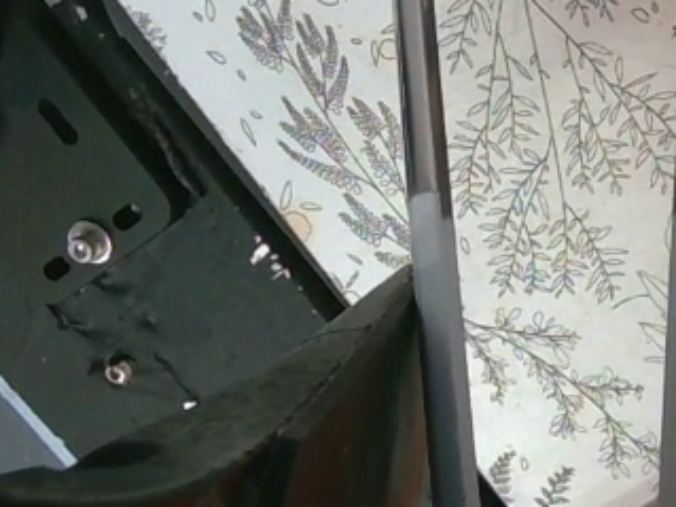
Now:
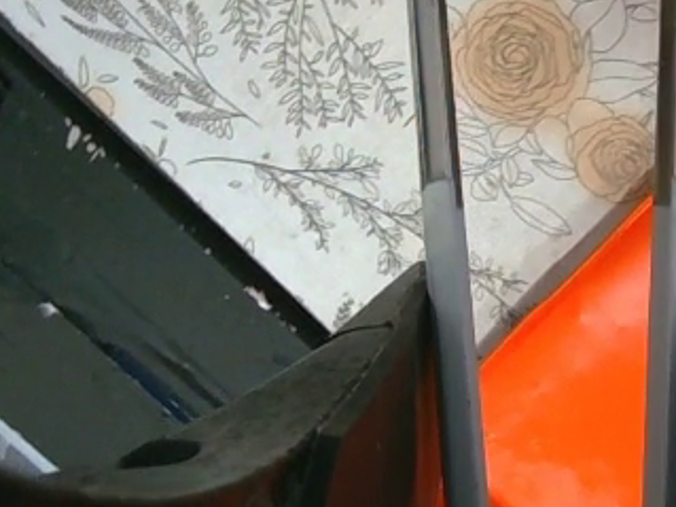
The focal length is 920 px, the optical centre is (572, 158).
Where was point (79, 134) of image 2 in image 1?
[266, 252]
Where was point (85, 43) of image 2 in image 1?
[296, 169]
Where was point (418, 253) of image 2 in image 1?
[598, 425]
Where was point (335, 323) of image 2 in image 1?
[491, 469]
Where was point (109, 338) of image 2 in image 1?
hidden
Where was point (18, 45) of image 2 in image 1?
[218, 153]
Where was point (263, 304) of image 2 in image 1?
hidden
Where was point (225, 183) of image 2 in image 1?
hidden
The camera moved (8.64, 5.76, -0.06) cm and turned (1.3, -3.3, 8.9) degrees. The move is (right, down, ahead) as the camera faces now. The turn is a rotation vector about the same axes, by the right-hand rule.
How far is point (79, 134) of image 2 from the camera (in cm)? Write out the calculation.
Same point in image 1: (266, 252)
Lens distortion: small
With the camera's turn undone = (266, 252) rotated by (-1.3, 3.3, -8.9) degrees = (342, 313)
Shift in x = 342 - 79 = 263 px
Pixels from centre = 342 - 572 = -230 px
Depth = (focal length * move right - pixels from centre * move ahead) / shift = (920 * 8.64 - (-230) * (-0.06)) / 263 = (7948.8 - 13.8) / 263 = 7935 / 263 = 30.2 cm
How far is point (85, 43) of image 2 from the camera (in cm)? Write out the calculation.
Same point in image 1: (296, 169)
Lens distortion: small
With the camera's turn undone = (296, 169) rotated by (-1.3, 3.3, -8.9) degrees = (359, 227)
Shift in x = 359 - 85 = 274 px
Pixels from centre = 359 - 572 = -213 px
Depth = (focal length * move right - pixels from centre * move ahead) / shift = (920 * 8.64 - (-213) * (-0.06)) / 274 = (7948.8 - 12.78) / 274 = 7936.02 / 274 = 29.0 cm
